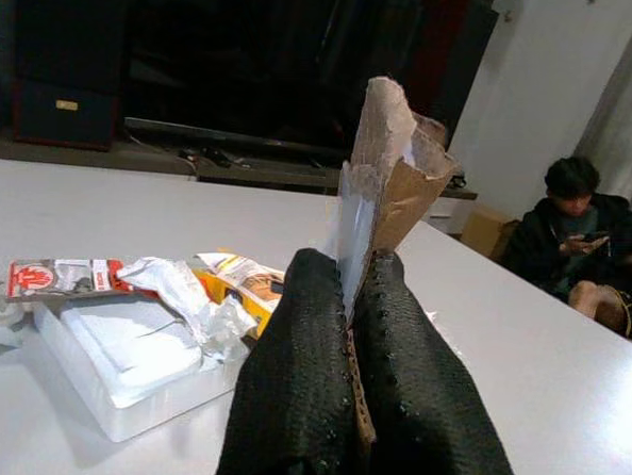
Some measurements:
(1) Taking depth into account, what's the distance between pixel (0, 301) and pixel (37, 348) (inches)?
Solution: 1.6 in
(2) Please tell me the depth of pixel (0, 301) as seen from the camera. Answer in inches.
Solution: 11.7 in
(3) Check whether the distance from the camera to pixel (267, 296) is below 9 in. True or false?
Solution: false
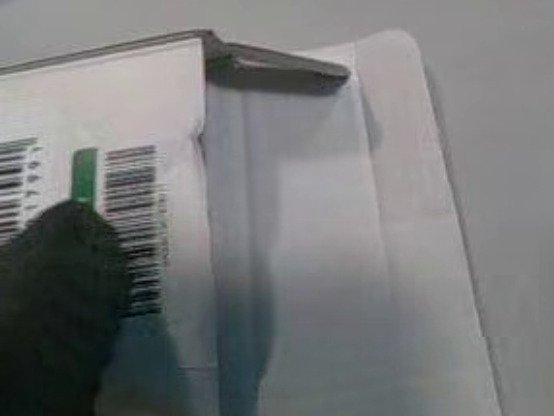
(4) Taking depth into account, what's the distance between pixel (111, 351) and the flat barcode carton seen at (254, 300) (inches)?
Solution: 0.9 in
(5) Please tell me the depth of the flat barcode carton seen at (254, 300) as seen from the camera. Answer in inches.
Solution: 4.4 in
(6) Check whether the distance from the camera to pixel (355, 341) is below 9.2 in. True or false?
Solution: true
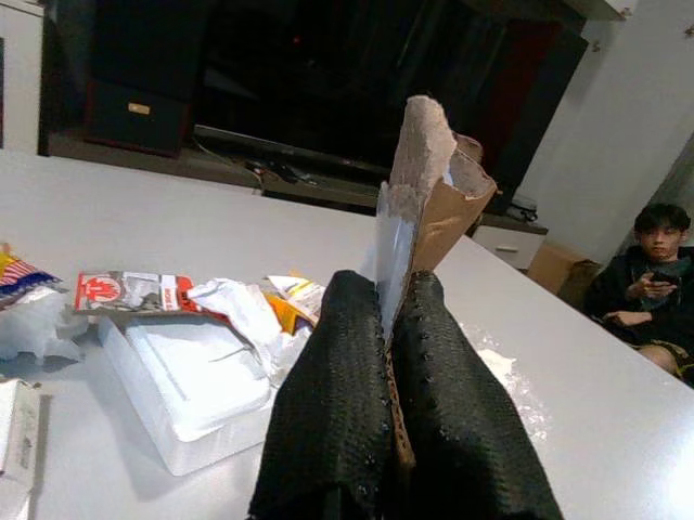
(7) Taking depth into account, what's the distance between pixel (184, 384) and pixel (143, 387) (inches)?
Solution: 1.1 in
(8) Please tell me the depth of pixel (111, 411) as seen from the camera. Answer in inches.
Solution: 10.4 in
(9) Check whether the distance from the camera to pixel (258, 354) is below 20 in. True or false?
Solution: true
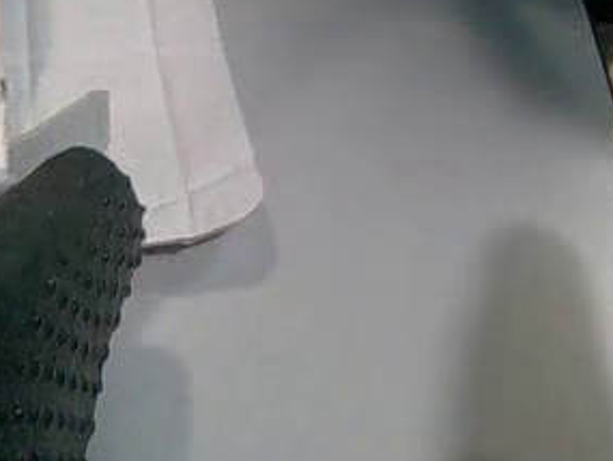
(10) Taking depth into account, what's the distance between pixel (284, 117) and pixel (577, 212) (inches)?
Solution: 1.9 in
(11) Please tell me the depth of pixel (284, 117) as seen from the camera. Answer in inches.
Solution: 5.5 in
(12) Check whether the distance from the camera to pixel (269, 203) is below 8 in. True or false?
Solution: true
